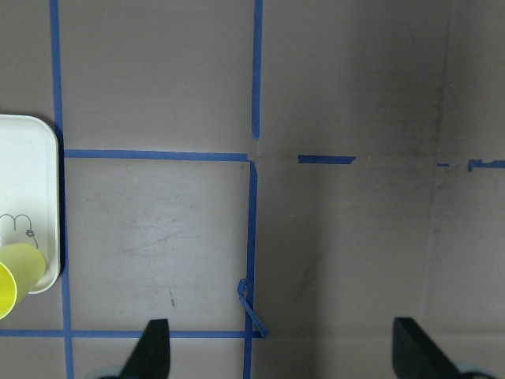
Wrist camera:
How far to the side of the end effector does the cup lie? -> Probably 0.277 meters to the left.
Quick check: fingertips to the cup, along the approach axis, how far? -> The cup is 0.250 meters ahead.
